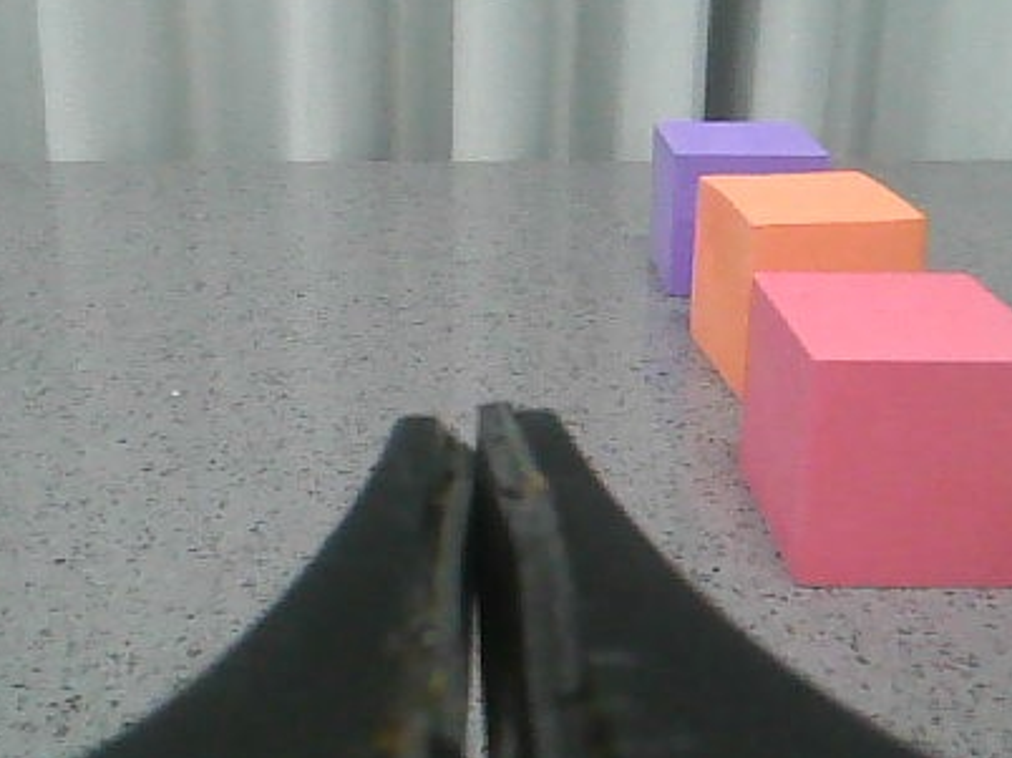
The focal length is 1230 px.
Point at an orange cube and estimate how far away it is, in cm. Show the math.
Position in the image: (779, 220)
Endpoints: (690, 307), (875, 179)
Span in pixels = √((875 − 690)² + (307 − 179)²) = 225 px
True span ≈ 7.7 cm
Distance from the camera = focal length × true span / span in pixels = 1230 × 7.7 / 225 = 42.1 cm
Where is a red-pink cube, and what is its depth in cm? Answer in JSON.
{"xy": [907, 401], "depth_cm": 28.8}
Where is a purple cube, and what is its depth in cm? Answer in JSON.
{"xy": [688, 144], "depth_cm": 49.7}
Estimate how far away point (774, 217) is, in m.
0.39
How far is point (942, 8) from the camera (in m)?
0.73
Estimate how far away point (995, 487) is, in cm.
29.4
